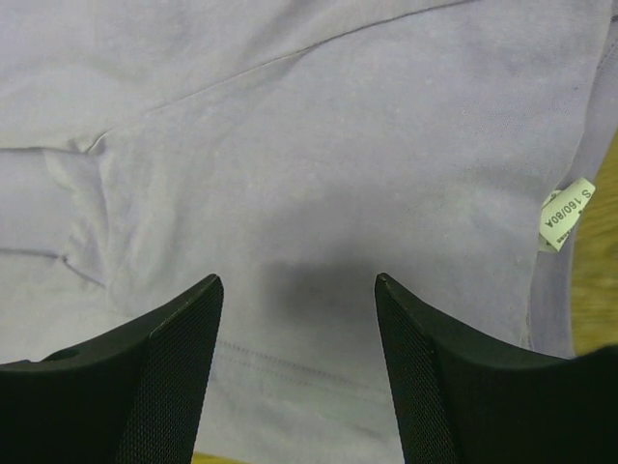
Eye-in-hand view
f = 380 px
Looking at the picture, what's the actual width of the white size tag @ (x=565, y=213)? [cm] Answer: ~1.5 centimetres
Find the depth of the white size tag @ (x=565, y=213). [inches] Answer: ~5.9 inches
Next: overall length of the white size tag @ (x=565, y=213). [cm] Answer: ~3.2 centimetres
